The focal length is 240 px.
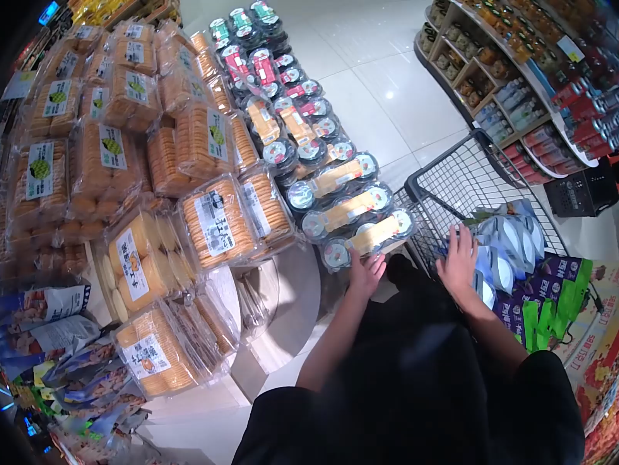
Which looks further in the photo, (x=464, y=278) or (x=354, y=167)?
(x=354, y=167)

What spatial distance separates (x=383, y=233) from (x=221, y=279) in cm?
41.0

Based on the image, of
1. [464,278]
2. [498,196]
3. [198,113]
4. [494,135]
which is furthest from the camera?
[494,135]

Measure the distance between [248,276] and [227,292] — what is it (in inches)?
11.49

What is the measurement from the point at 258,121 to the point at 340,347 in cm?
56.7

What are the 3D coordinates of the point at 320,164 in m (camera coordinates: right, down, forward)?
(0.032, -0.202, 0.694)

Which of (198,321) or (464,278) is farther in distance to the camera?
(464,278)

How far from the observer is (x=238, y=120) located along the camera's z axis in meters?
0.50

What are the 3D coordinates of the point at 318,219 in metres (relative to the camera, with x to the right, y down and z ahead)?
(0.023, -0.034, 0.626)

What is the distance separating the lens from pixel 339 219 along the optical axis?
2.016ft

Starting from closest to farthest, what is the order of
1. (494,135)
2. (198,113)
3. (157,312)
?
(157,312) → (198,113) → (494,135)

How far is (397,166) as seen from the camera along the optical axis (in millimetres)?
1327

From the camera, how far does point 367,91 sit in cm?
130.5

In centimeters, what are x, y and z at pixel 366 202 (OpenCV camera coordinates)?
(14.7, -7.7, 60.3)

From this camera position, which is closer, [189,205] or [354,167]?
[189,205]

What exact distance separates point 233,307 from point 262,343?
399 millimetres

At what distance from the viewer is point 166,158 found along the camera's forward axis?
38.7 cm

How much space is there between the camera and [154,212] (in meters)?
0.39

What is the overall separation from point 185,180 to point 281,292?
498mm

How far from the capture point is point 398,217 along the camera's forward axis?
0.59 m

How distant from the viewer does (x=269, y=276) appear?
786 millimetres

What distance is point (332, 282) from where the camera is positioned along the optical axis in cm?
114.1

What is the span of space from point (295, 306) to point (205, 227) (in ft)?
1.53
